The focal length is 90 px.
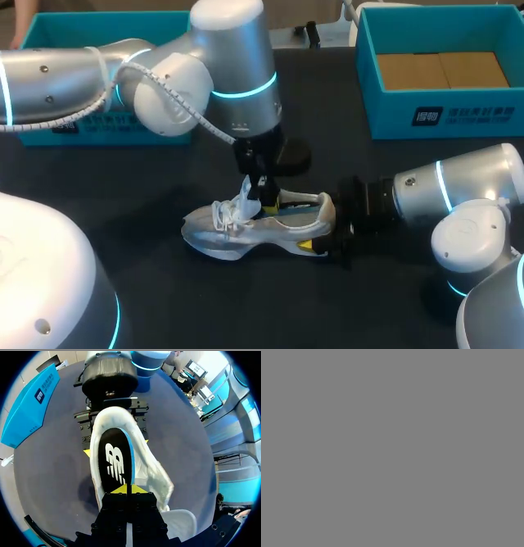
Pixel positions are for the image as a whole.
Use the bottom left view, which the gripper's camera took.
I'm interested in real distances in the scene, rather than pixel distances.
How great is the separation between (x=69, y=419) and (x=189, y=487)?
0.42m

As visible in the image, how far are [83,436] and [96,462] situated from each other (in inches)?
2.44

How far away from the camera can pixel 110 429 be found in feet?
0.36

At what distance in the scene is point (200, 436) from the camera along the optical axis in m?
0.26

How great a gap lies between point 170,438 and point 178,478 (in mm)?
117

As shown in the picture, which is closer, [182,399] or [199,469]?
[199,469]

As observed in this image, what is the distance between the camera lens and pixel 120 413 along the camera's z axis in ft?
0.34

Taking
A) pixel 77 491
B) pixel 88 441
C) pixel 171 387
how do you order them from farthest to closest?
pixel 171 387, pixel 77 491, pixel 88 441

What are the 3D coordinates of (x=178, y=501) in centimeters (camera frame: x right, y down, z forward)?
(14.2, 14.8, 19.1)

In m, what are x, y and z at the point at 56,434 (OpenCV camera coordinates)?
(-0.211, -0.046, 0.180)

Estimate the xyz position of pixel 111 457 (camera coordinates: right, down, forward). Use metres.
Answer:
(-0.023, 0.008, 0.107)

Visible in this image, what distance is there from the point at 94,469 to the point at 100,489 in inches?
1.10

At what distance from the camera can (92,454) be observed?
10.5 cm

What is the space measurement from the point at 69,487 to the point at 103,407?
193mm

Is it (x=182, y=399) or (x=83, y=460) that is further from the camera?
(x=182, y=399)

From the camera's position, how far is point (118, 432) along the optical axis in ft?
0.35

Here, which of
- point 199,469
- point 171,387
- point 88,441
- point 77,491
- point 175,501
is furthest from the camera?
point 171,387

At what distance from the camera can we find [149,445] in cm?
21.3

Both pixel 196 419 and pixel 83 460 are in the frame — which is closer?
pixel 83 460

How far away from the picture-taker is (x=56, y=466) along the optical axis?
163mm

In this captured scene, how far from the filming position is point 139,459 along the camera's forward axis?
0.12m

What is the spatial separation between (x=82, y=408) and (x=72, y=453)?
0.451ft

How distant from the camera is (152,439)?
0.716 ft
